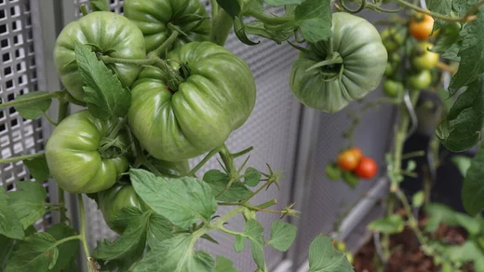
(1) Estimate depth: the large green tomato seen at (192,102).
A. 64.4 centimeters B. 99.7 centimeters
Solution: A
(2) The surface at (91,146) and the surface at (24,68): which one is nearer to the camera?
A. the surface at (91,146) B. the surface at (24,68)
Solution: A
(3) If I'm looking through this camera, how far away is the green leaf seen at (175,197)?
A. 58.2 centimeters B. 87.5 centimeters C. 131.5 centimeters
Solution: A
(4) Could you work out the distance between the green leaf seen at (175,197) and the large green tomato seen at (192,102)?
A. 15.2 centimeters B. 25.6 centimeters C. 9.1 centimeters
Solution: C
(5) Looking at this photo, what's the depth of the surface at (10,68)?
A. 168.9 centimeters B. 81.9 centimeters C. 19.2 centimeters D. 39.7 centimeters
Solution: B
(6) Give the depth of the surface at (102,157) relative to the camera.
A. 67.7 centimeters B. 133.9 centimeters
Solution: A
